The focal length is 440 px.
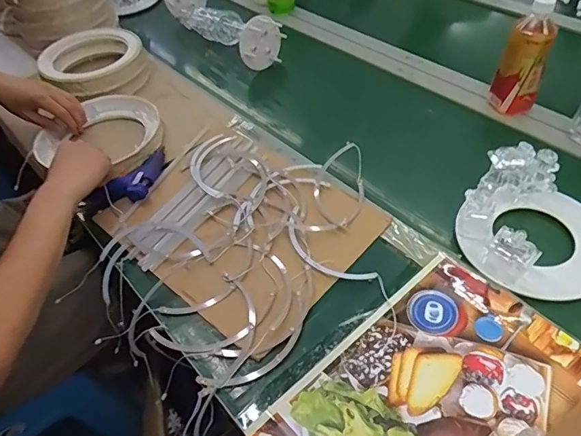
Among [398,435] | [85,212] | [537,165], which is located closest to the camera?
[398,435]

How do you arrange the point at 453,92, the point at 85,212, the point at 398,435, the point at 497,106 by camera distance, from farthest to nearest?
1. the point at 453,92
2. the point at 497,106
3. the point at 85,212
4. the point at 398,435

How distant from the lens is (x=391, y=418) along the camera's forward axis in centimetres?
45.6

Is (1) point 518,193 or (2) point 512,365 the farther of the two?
(1) point 518,193

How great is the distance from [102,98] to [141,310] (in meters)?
0.466

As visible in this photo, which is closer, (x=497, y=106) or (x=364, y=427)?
(x=364, y=427)

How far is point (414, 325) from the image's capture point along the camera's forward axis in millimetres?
524

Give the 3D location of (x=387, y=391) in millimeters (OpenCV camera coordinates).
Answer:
(105, 186, 476)

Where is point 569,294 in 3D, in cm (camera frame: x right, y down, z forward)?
(33.7, 9.2, 53.4)

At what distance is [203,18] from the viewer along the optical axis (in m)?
0.973

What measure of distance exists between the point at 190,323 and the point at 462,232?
38.0 centimetres

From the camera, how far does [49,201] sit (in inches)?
21.90

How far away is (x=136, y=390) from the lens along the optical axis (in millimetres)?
1107

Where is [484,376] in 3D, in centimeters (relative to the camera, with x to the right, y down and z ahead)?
(20.9, 17.1, 47.7)

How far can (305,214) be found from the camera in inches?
25.19

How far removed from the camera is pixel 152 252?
0.612 meters

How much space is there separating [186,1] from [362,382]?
1.040 meters

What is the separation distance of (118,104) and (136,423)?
2.544 ft

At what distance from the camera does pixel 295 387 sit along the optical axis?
1.594 feet

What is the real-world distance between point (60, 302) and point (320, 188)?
42.4 centimetres

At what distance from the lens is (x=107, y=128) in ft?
2.767

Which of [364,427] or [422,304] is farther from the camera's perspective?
[422,304]

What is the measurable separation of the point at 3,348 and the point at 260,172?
411 millimetres
